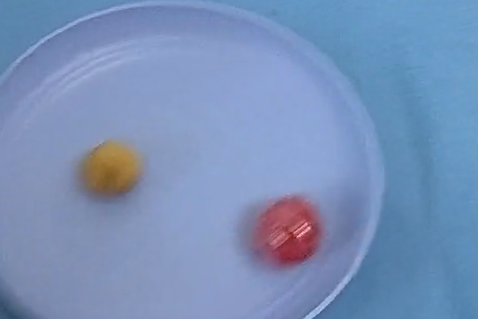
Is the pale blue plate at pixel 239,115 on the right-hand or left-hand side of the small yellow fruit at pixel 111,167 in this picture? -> Right
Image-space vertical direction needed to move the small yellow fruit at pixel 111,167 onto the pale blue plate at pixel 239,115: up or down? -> Up
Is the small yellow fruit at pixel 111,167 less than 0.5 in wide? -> No
